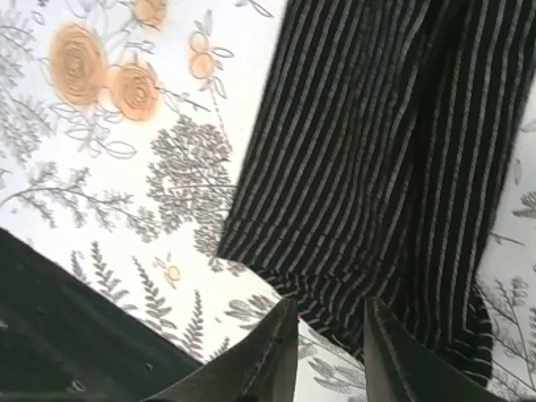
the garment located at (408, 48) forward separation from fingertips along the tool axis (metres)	0.09
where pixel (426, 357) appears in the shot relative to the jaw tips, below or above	below
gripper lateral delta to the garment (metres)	0.03 to the right
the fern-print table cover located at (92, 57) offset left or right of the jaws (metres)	0.12 to the left
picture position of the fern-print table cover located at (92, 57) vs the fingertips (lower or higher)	higher
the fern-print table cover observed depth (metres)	0.26
